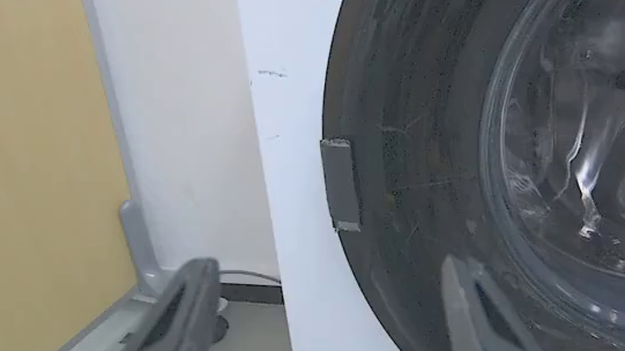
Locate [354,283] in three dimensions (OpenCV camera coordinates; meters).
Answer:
(0.031, 0.082, 0.423)

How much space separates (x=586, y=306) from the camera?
0.397 m

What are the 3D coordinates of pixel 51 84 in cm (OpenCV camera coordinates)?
(-41.3, -14.2, 93.7)

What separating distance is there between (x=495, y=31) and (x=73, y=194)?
0.830m

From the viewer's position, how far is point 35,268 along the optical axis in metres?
0.911

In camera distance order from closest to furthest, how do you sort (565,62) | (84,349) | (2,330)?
(565,62) < (2,330) < (84,349)

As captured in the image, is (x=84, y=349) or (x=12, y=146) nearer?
(x=12, y=146)

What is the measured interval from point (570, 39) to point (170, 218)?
92.5 centimetres

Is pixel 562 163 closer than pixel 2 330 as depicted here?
Yes

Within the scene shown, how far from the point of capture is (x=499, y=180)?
0.387 m

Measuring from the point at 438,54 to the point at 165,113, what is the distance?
31.28 inches

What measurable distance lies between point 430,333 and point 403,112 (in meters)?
0.154

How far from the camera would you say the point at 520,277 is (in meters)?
0.394

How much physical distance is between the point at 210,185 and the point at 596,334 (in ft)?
2.644

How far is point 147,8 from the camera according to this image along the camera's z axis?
993 mm

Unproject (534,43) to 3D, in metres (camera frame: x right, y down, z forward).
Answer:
(0.136, -0.081, 0.349)

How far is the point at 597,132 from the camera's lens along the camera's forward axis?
37.8 centimetres

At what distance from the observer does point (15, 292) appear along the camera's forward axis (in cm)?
87.8

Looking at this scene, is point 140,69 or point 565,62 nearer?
point 565,62

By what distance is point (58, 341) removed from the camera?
0.955 m

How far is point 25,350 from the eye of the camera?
2.929ft

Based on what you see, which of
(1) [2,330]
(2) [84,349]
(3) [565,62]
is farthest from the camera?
(2) [84,349]

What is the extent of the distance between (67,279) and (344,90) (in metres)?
0.801
